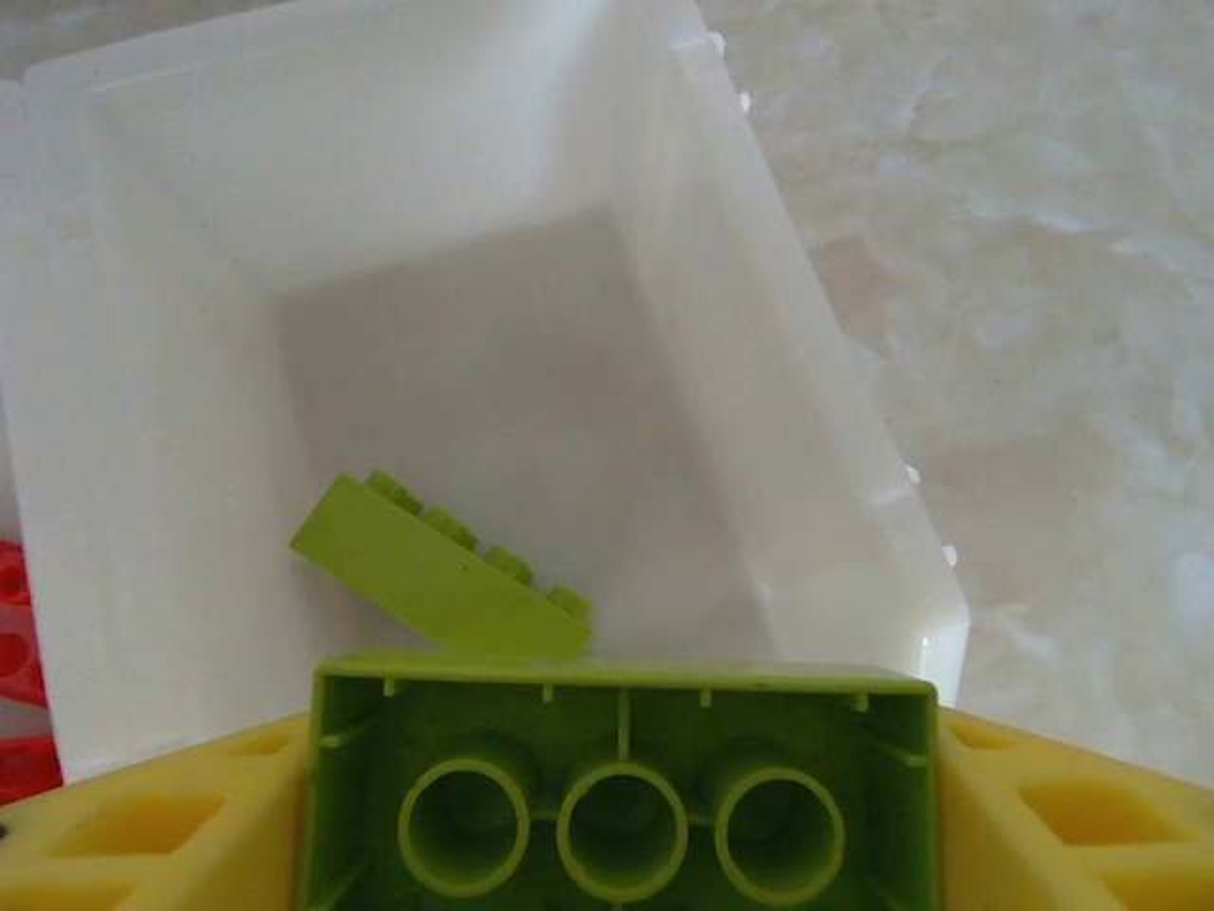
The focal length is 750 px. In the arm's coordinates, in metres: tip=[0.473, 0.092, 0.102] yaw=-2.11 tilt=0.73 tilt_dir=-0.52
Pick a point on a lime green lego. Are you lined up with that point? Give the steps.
Lime green lego: at (621, 769)
Going straight down, the gripper lands at: (612, 745)
Offset right in the image: about 0.001 m
Offset up in the image: about 0.000 m
Image right, in the arm's axes = (cos(yaw), sin(yaw)) = (cos(-2.11), sin(-2.11)) = (-0.513, -0.858)
Image up, in the arm's axes = (-sin(yaw), cos(yaw)) = (0.858, -0.513)
Move = offset right * image right + offset up * image up = 0.001 * (-0.513, -0.858) + 0.000 * (0.858, -0.513) = (-0.001, -0.001) m
New position = tip + move = (0.473, 0.092) + (-0.001, -0.001) = (0.472, 0.091) m
Length of the move = sqrt((-0.001)^2 + (-0.001)^2) = 0.001 m
Lined up (within 0.02 m)? 0.001 < 0.02, so yes
